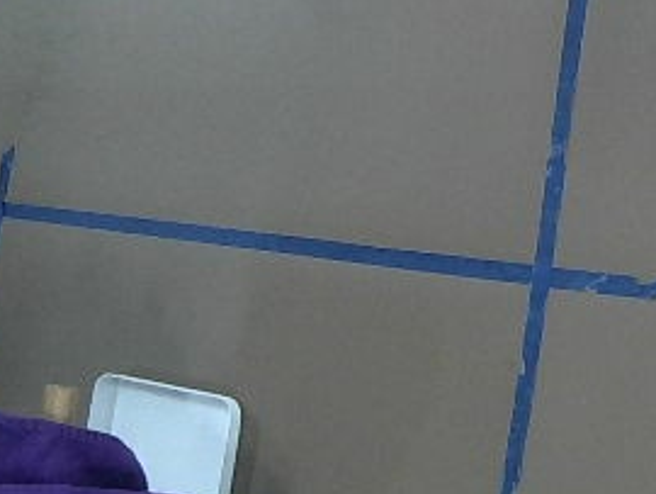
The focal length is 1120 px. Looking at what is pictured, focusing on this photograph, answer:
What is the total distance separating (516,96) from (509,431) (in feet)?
0.547

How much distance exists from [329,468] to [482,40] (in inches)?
9.30

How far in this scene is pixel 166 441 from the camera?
26.06 inches

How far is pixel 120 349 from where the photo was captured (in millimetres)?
698

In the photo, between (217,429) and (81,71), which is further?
(81,71)

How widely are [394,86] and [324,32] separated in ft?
0.200

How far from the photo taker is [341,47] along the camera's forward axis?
62.9cm

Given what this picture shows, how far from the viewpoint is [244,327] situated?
64.3cm

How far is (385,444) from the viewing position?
575 millimetres

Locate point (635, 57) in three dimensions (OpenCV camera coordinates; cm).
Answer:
(14.5, -9.1, 52.0)

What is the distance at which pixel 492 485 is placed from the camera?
1.752 ft

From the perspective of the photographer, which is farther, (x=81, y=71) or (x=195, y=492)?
(x=81, y=71)

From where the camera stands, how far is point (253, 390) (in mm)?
631

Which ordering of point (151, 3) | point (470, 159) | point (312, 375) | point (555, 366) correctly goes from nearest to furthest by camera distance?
point (555, 366) < point (470, 159) < point (312, 375) < point (151, 3)

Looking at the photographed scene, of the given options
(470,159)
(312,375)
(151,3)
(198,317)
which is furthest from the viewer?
(151,3)

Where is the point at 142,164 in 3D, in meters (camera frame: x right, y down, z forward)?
(-0.111, -0.050, 0.710)

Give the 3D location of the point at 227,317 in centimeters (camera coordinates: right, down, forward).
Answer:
(-5.6, 4.0, 65.1)

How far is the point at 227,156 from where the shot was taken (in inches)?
26.34

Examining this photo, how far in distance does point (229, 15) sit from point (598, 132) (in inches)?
10.12

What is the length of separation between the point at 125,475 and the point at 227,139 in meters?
0.204

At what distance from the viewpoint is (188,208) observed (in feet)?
2.238

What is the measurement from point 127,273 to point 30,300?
84 mm

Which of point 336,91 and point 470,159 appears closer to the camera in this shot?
point 470,159
